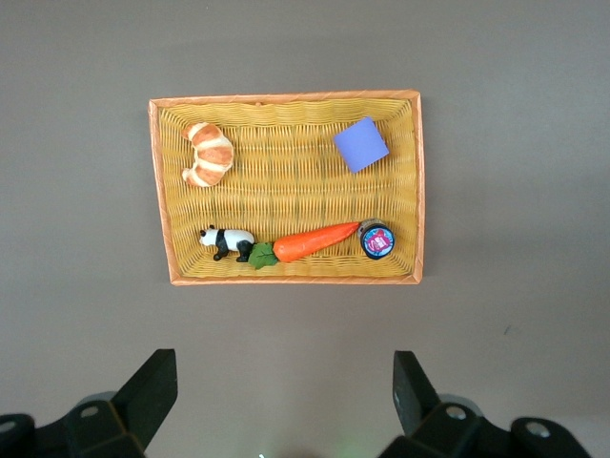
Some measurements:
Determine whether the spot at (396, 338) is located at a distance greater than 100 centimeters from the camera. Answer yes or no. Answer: no
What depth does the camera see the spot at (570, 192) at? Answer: 58.7 centimeters
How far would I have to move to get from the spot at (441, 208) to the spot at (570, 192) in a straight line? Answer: 20.5 centimeters
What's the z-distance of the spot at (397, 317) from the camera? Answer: 64.1 centimeters
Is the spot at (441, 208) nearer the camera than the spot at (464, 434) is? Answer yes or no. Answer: no
